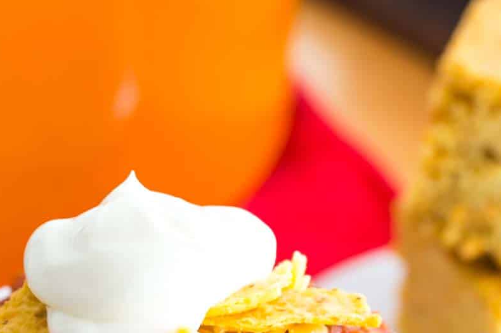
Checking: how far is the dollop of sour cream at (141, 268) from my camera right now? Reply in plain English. It's about 38.4 centimeters away.
